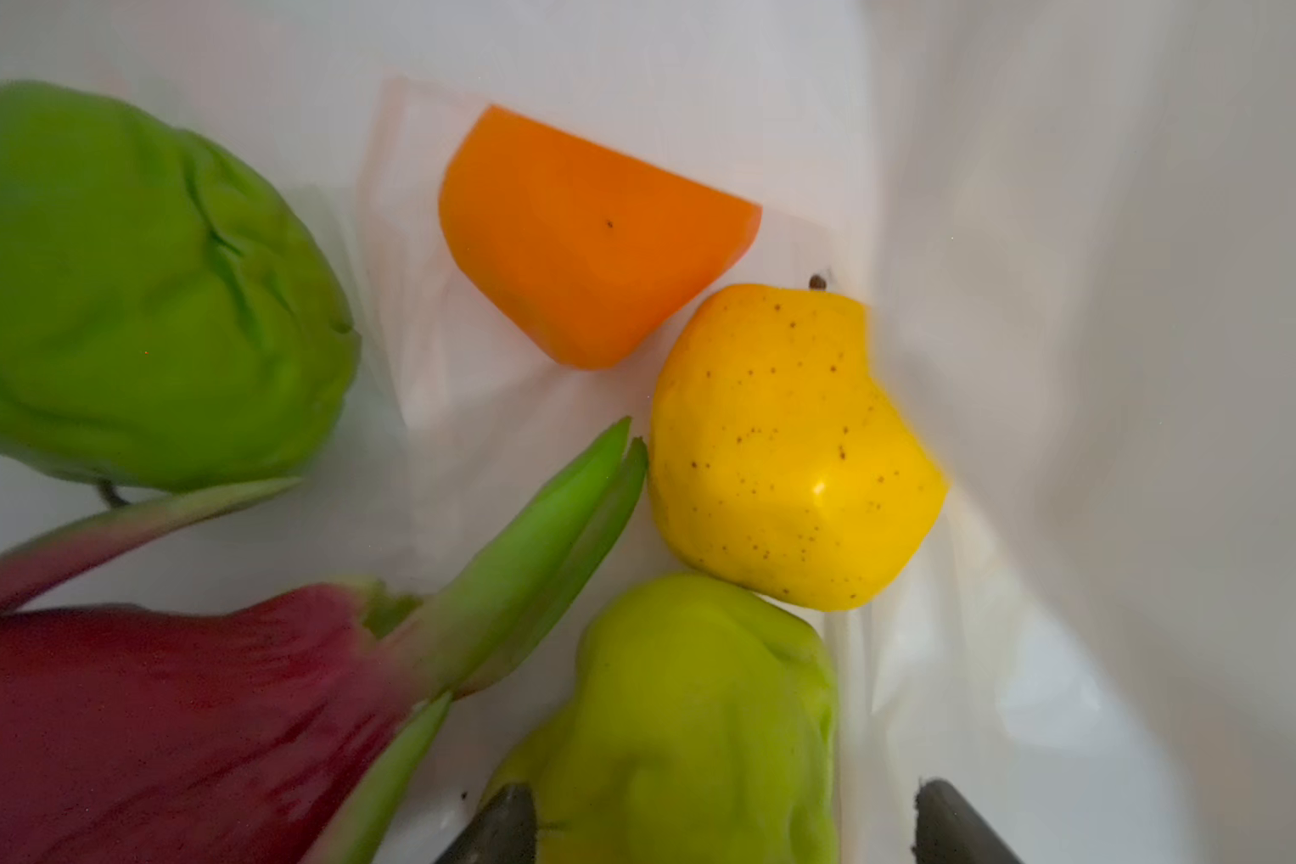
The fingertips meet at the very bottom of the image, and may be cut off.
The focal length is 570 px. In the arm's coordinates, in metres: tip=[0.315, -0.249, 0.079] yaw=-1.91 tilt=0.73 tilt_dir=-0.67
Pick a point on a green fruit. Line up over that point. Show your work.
Green fruit: at (687, 755)
Where the gripper would land: (709, 807)
Offset right in the image ≈ -0.004 m
Offset up in the image ≈ 0.007 m
Image right, in the arm's axes = (cos(yaw), sin(yaw)) = (cos(-1.91), sin(-1.91)) = (-0.333, -0.943)
Image up, in the arm's axes = (-sin(yaw), cos(yaw)) = (0.943, -0.333)
Move = offset right × image right + offset up × image up = -0.004 × (-0.333, -0.943) + 0.007 × (0.943, -0.333) = (0.008, 0.001) m
New position = tip + move = (0.315, -0.249) + (0.008, 0.001) = (0.323, -0.248) m
Distance to move = √(0.008² + 0.001²) = 0.008 m
Lined up before moving (within 0.02 m)? 0.008 < 0.02, so yes
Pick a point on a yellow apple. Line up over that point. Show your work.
Yellow apple: at (789, 448)
Where the gripper would land: (709, 807)
Offset right in the image ≈ 0.015 m
Offset up in the image ≈ 0.062 m
Image right, in the arm's axes = (cos(yaw), sin(yaw)) = (cos(-1.91), sin(-1.91)) = (-0.333, -0.943)
Image up, in the arm's axes = (-sin(yaw), cos(yaw)) = (0.943, -0.333)
Move = offset right × image right + offset up × image up = 0.015 × (-0.333, -0.943) + 0.062 × (0.943, -0.333) = (0.053, -0.035) m
New position = tip + move = (0.315, -0.249) + (0.053, -0.035) = (0.368, -0.284) m
Distance to move = √(0.053² + (-0.035)²) = 0.064 m
Lined up before moving (within 0.02 m)? 0.064 ≥ 0.02, so no
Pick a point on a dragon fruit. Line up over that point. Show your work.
Dragon fruit: at (143, 792)
Where the gripper would land: (709, 807)
Offset right in the image ≈ -0.082 m
Offset up in the image ≈ 0.008 m
Image right, in the arm's axes = (cos(yaw), sin(yaw)) = (cos(-1.91), sin(-1.91)) = (-0.333, -0.943)
Image up, in the arm's axes = (-sin(yaw), cos(yaw)) = (0.943, -0.333)
Move = offset right × image right + offset up × image up = -0.082 × (-0.333, -0.943) + 0.008 × (0.943, -0.333) = (0.035, 0.075) m
New position = tip + move = (0.315, -0.249) + (0.035, 0.075) = (0.350, -0.174) m
Distance to move = √(0.035² + 0.075²) = 0.083 m
Lined up before moving (within 0.02 m)? 0.083 ≥ 0.02, so no
